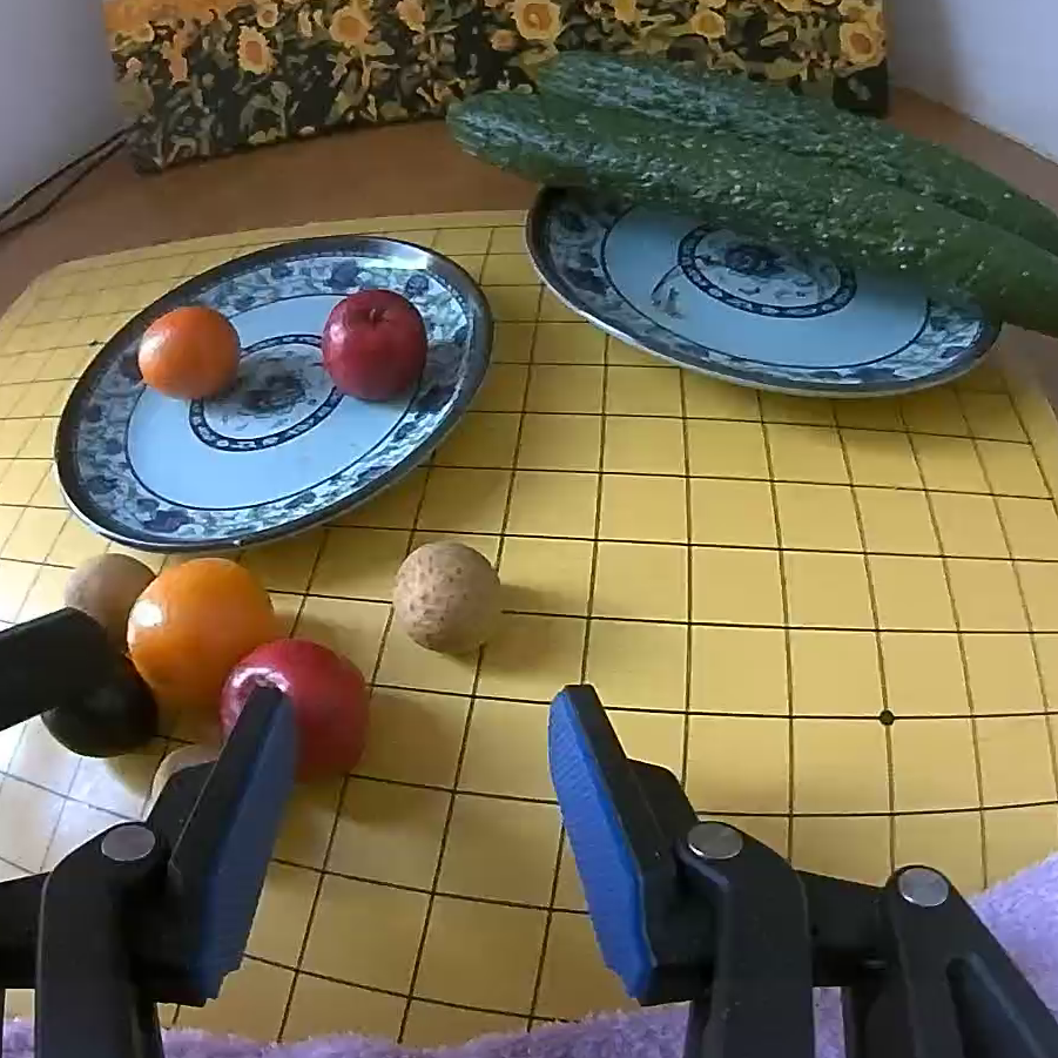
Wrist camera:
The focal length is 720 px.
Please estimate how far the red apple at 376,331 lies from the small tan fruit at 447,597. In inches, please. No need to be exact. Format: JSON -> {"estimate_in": 3}
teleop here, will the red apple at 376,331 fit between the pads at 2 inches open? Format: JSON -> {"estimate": true}
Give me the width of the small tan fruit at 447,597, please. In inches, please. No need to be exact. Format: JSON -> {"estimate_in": 1}
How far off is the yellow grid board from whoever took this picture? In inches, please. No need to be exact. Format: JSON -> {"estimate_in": 6}
